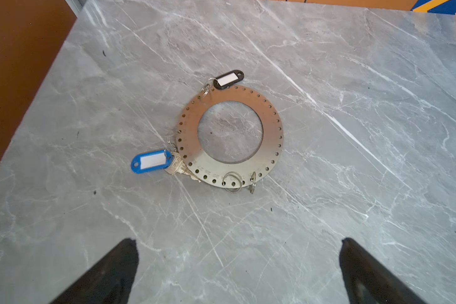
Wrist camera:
<question>If the camera image were flipped horizontally, on which side of the black key tag at (229,78) would the blue key tag at (151,161) appear, left or right?</question>
<answer>Right</answer>
<question>If the black key tag at (229,78) slides left in the image, does the sideways gap between it and the blue key tag at (151,161) get smaller?</question>
<answer>Yes</answer>
<question>Sweeping upward from the bottom border of the picture, would the black key tag at (229,78) be reached before the blue key tag at (151,161)?</question>
<answer>No</answer>
